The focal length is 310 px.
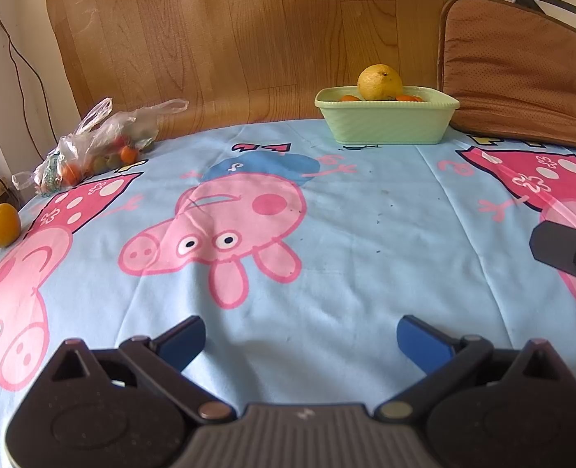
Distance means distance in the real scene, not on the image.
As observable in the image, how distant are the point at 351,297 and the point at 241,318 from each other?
0.208 ft

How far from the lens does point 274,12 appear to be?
1.317 ft

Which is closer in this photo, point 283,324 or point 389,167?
point 283,324

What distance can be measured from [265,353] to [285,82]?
0.473 meters

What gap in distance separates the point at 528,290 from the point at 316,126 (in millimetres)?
352

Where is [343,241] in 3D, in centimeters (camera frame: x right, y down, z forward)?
(3.8, 0.5, 20.7)

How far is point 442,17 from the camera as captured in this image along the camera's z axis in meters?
0.363

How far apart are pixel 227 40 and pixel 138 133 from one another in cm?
21.6

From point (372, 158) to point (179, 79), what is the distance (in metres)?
0.414

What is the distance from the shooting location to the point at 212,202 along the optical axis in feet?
0.917

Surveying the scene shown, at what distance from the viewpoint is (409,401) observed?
5.8 cm

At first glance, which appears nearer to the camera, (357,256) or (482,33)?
(357,256)

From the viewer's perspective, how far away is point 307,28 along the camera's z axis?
0.418m

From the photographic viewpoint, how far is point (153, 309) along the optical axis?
0.601 ft

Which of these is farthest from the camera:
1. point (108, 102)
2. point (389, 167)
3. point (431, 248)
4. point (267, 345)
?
point (108, 102)

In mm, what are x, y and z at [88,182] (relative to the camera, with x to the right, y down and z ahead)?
(-324, -86, 415)

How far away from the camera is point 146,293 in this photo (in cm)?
19.6

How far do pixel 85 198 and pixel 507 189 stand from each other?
0.506 metres

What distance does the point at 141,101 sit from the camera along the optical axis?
0.534m

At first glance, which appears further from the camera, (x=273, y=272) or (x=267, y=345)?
(x=273, y=272)

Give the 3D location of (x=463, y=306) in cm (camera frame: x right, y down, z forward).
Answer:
(9.8, 4.0, 14.8)

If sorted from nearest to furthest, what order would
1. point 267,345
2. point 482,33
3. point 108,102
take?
point 267,345
point 482,33
point 108,102

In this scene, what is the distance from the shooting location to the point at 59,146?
16.03 inches
